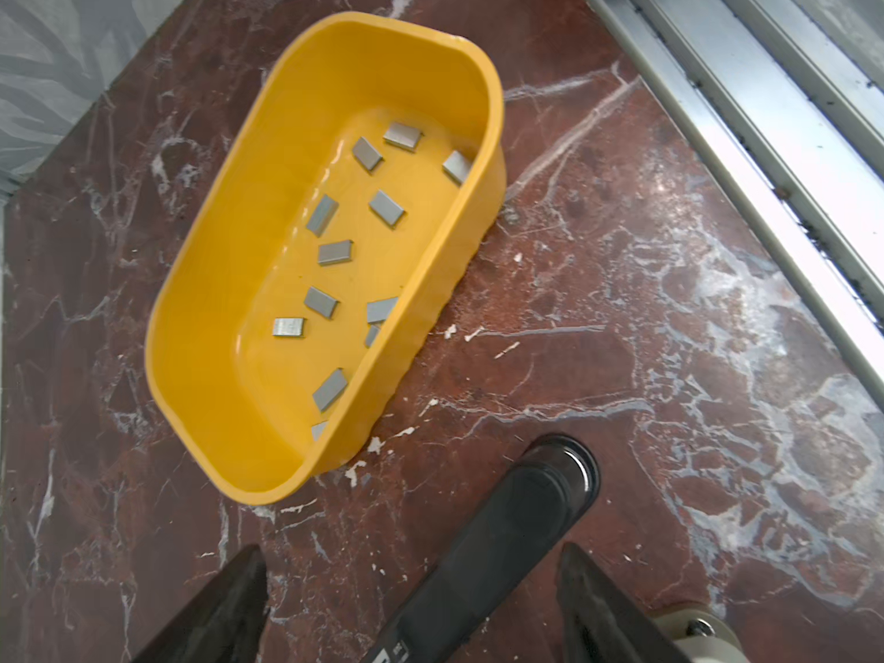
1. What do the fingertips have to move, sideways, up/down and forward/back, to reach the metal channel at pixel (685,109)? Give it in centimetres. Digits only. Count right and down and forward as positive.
14.1, -9.8, 16.3
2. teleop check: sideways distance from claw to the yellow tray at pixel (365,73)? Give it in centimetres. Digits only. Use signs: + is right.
-2.7
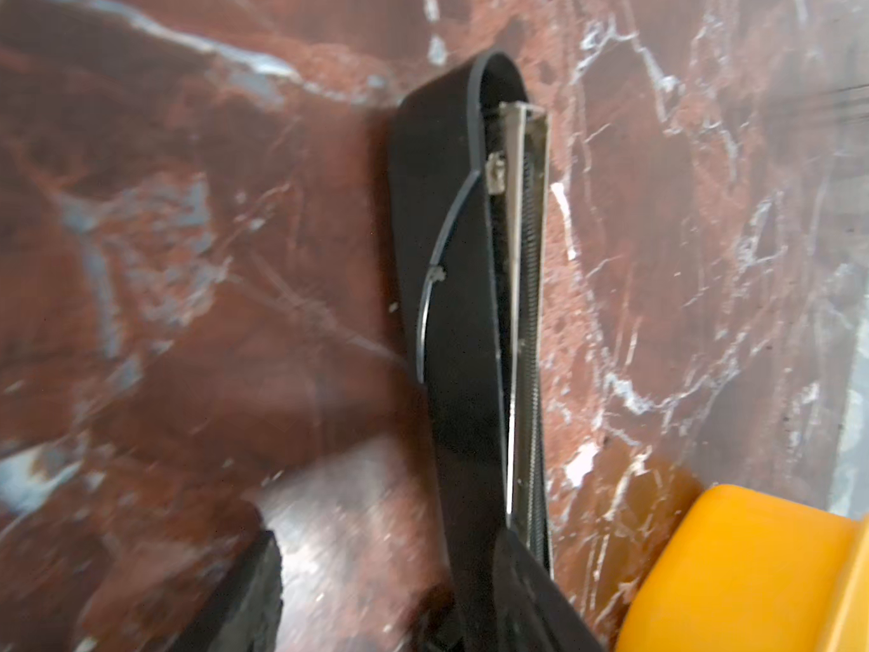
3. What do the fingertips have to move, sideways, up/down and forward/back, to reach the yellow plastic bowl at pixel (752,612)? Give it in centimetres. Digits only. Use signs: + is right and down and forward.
15.4, 9.6, 4.3
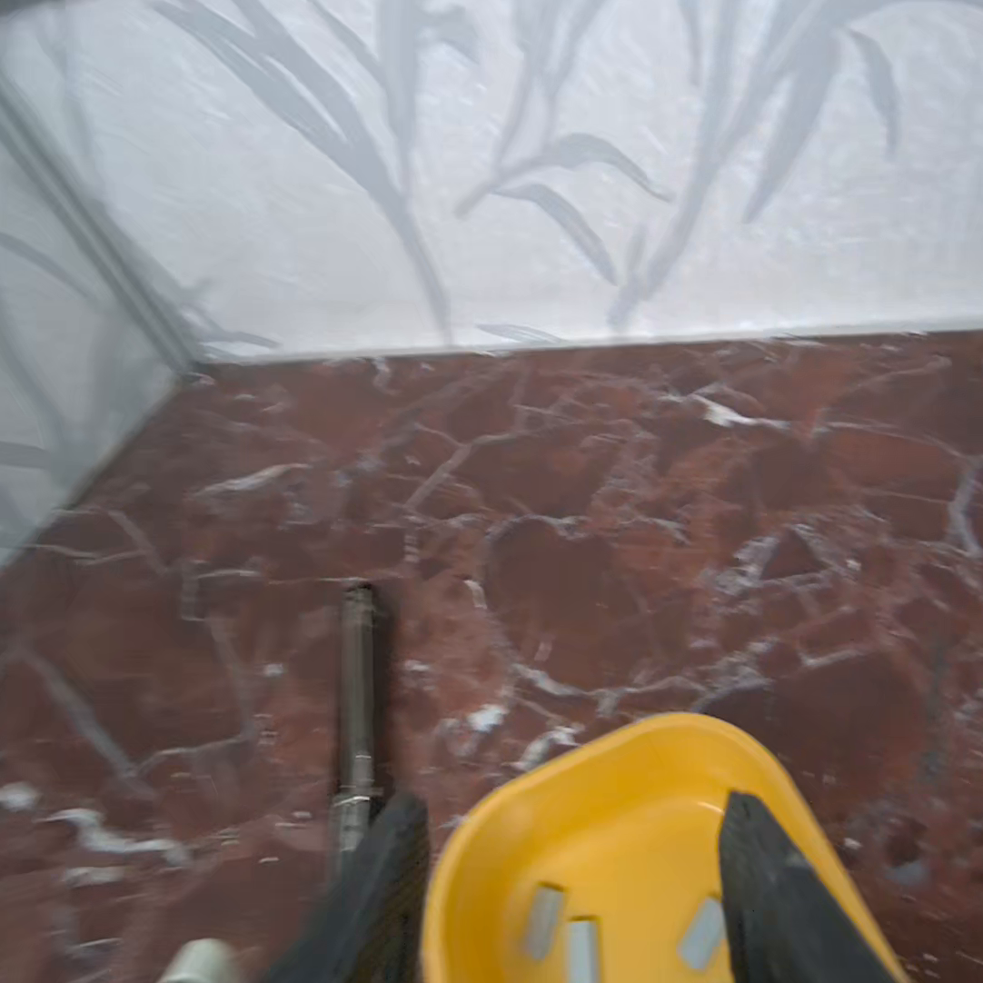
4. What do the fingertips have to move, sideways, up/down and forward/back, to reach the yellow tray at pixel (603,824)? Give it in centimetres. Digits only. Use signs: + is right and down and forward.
2.2, 20.9, 14.5
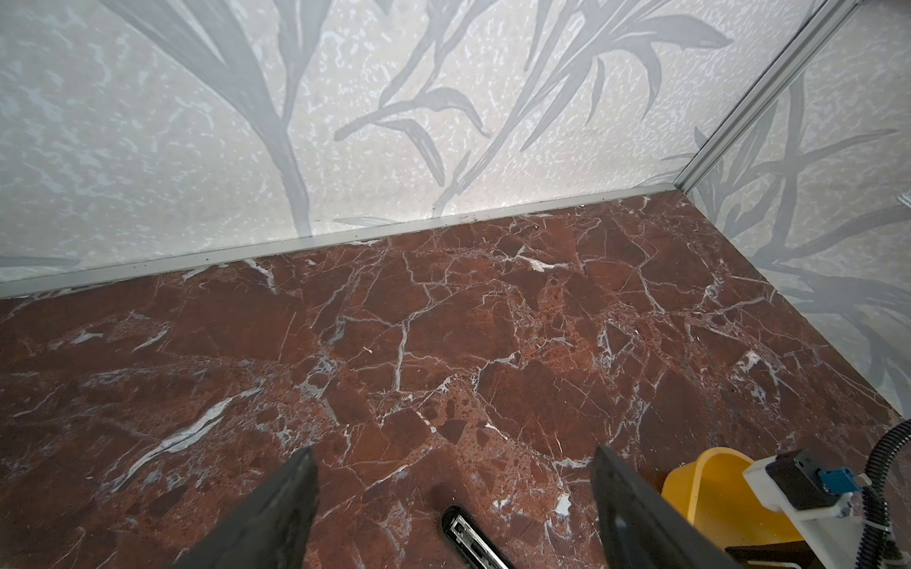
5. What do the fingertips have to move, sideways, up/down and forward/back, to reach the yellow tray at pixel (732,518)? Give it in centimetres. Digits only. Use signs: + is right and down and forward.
30.2, 27.8, 13.6
